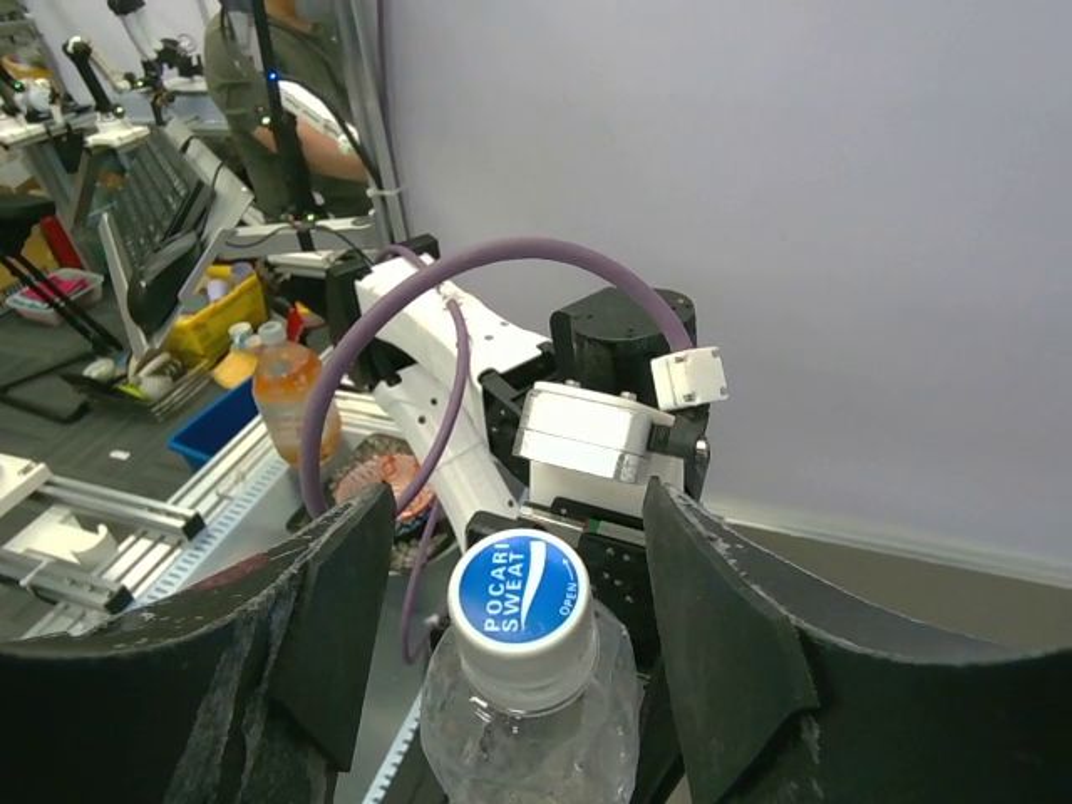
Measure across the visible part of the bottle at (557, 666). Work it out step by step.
Real size ≈ 5.4 cm
Endpoints: (429, 666), (633, 666)
Size in pixels = 633 - 429 = 204 px
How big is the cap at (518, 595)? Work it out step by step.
Real size ≈ 3.8 cm
Endpoints: (507, 532), (539, 708)
Size in pixels = √((539 - 507)² + (708 - 532)²) = 179 px
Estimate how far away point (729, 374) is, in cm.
75.6
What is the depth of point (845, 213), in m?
0.606
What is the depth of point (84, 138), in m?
2.706
